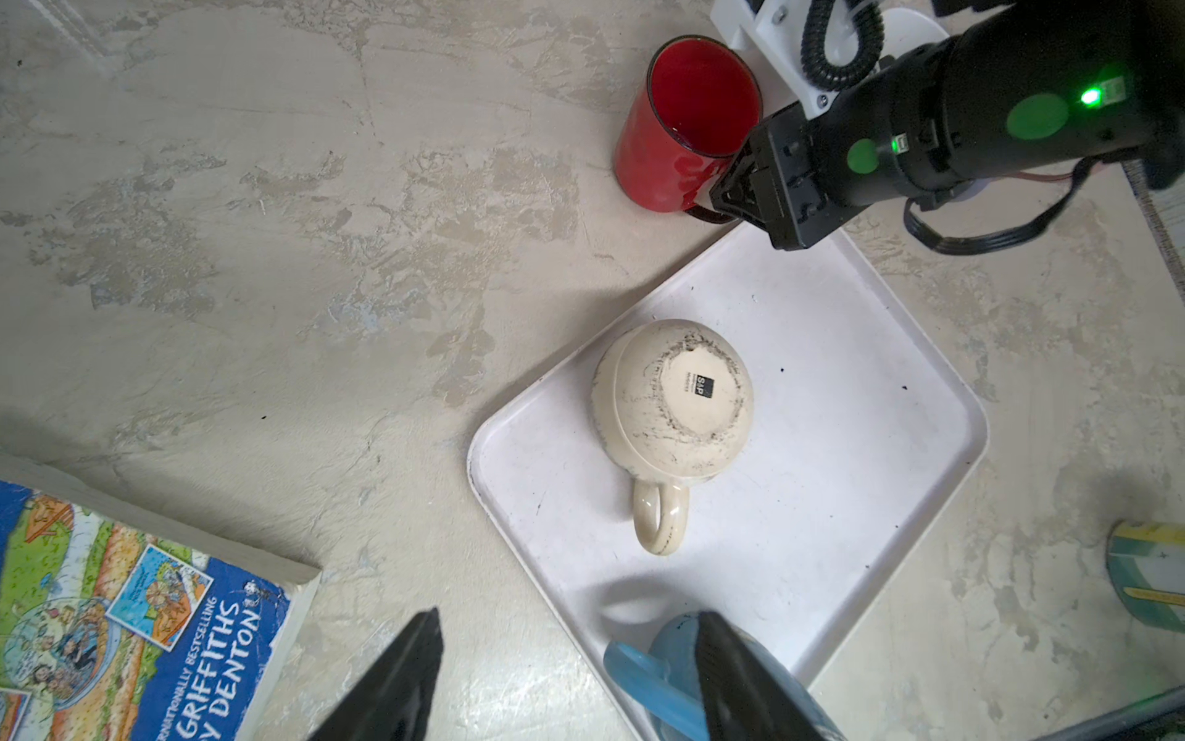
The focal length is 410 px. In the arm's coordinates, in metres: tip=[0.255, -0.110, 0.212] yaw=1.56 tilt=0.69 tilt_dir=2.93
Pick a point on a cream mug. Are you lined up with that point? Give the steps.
Cream mug: at (673, 387)
Where the gripper would land if lowered straight down: (518, 500)
Gap right in the picture ≈ 0.080 m
Gap up in the picture ≈ 0.063 m
Picture right, in the arm's axes = (cos(yaw), sin(yaw)) = (cos(1.56), sin(1.56)) = (0.011, 1.000)
Picture up, in the arm's axes = (-sin(yaw), cos(yaw)) = (-1.000, 0.011)
Move = gap right * picture right + gap up * picture up = 0.080 * (0.011, 1.000) + 0.063 * (-1.000, 0.011) = (-0.062, 0.081) m
New position = tip + move = (0.255, -0.110) + (-0.062, 0.081) = (0.193, -0.029) m
Length of the move = sqrt((-0.062)^2 + 0.081^2) = 0.102 m
Lined up (within 0.02 m)? 0.102 >= 0.02, so no
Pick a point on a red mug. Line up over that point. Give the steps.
Red mug: at (697, 104)
Where the gripper would land if lowered straight down: (518, 500)
Gap right in the picture ≈ 0.141 m
Gap up in the picture ≈ 0.291 m
Picture right, in the arm's axes = (cos(yaw), sin(yaw)) = (cos(1.56), sin(1.56)) = (0.011, 1.000)
Picture up, in the arm's axes = (-sin(yaw), cos(yaw)) = (-1.000, 0.011)
Move = gap right * picture right + gap up * picture up = 0.141 * (0.011, 1.000) + 0.291 * (-1.000, 0.011) = (-0.289, 0.144) m
New position = tip + move = (0.255, -0.110) + (-0.289, 0.144) = (-0.034, 0.034) m
Length of the move = sqrt((-0.289)^2 + 0.144^2) = 0.323 m
Lined up to begin with (within 0.02 m)? 0.323 >= 0.02, so no
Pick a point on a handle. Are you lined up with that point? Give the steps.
Handle: at (656, 513)
Where the gripper would land if lowered straight down: (518, 500)
Gap right in the picture ≈ 0.086 m
Gap up in the picture ≈ -0.006 m
Picture right, in the arm's axes = (cos(yaw), sin(yaw)) = (cos(1.56), sin(1.56)) = (0.011, 1.000)
Picture up, in the arm's axes = (-sin(yaw), cos(yaw)) = (-1.000, 0.011)
Move = gap right * picture right + gap up * picture up = 0.086 * (0.011, 1.000) + (-0.006) * (-1.000, 0.011) = (0.007, 0.086) m
New position = tip + move = (0.255, -0.110) + (0.007, 0.086) = (0.262, -0.024) m
Length of the move = sqrt(0.007^2 + 0.086^2) = 0.086 m
Lined up (within 0.02 m)? 0.086 >= 0.02, so no
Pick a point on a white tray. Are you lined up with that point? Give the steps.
White tray: at (808, 523)
Where the gripper would land if lowered straight down: (518, 500)
Gap right in the picture ≈ 0.223 m
Gap up in the picture ≈ -0.022 m
Picture right, in the arm's axes = (cos(yaw), sin(yaw)) = (cos(1.56), sin(1.56)) = (0.011, 1.000)
Picture up, in the arm's axes = (-sin(yaw), cos(yaw)) = (-1.000, 0.011)
Move = gap right * picture right + gap up * picture up = 0.223 * (0.011, 1.000) + (-0.022) * (-1.000, 0.011) = (0.024, 0.223) m
New position = tip + move = (0.255, -0.110) + (0.024, 0.223) = (0.279, 0.113) m
Length of the move = sqrt(0.024^2 + 0.223^2) = 0.224 m
Lined up (within 0.02 m)? 0.224 >= 0.02, so no
